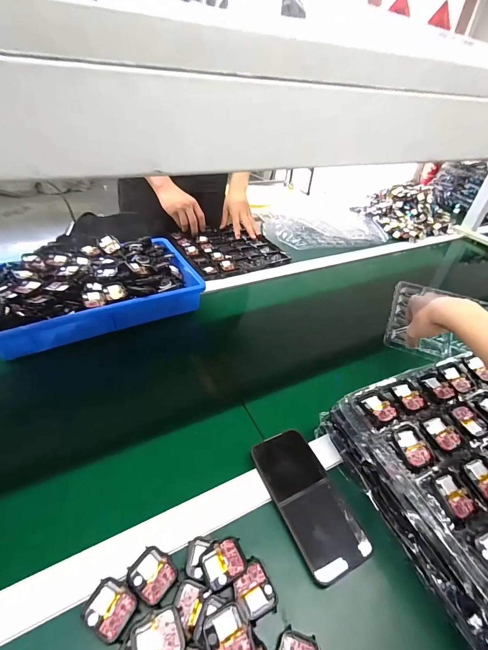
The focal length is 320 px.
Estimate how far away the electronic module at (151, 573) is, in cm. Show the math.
Edge pixels: (169, 556), (135, 594)
Real span: about 5.0 cm
Span in pixels = sqrt((169 - 135)^2 + (594 - 556)^2) = 51 px
Distance from the camera = focal length * real span / span in pixels = 320 * 5.0 / 51 = 31.4 cm
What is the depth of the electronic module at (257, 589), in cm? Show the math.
Edge pixels: (247, 562), (275, 609)
Real span: about 5.4 cm
Span in pixels = sqrt((275 - 247)^2 + (609 - 562)^2) = 55 px
Distance from the camera = focal length * real span / span in pixels = 320 * 5.4 / 55 = 31.4 cm
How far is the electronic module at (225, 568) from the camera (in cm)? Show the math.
Edge pixels: (214, 542), (232, 582)
Real span: about 4.6 cm
Span in pixels = sqrt((232 - 214)^2 + (582 - 542)^2) = 44 px
Distance from the camera = focal length * real span / span in pixels = 320 * 4.6 / 44 = 33.5 cm
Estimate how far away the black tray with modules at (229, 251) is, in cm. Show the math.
Edge pixels: (168, 237), (290, 262)
Real span: about 34.4 cm
Span in pixels = sqrt((290 - 168)^2 + (262 - 237)^2) = 125 px
Distance from the camera = focal length * real span / span in pixels = 320 * 34.4 / 125 = 88.1 cm
